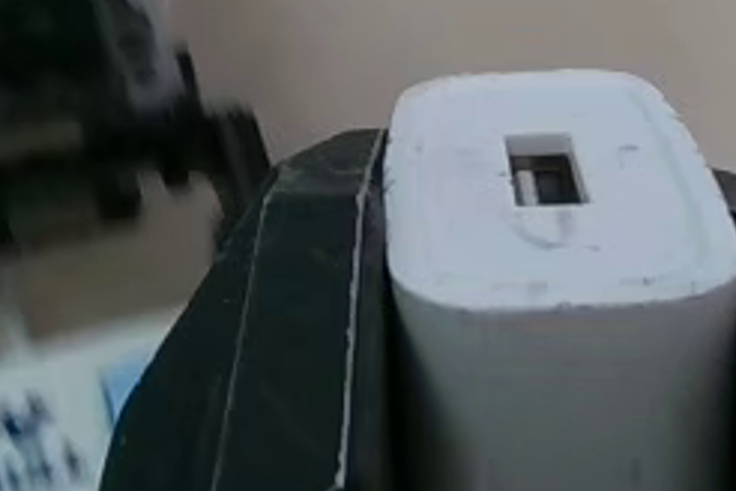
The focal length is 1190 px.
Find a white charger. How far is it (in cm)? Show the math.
Position in the image: (560, 241)
Edges: (408, 417), (728, 413)
Size in the image = sqrt((728 - 408)^2 + (417 - 413)^2) = 320 px
Actual size ≈ 2.0 cm
Depth = focal length * actual size / size in the image = 1190 * 2.0 / 320 = 7.4 cm
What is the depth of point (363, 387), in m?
0.062
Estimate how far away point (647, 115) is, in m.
0.085
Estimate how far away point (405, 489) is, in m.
0.075
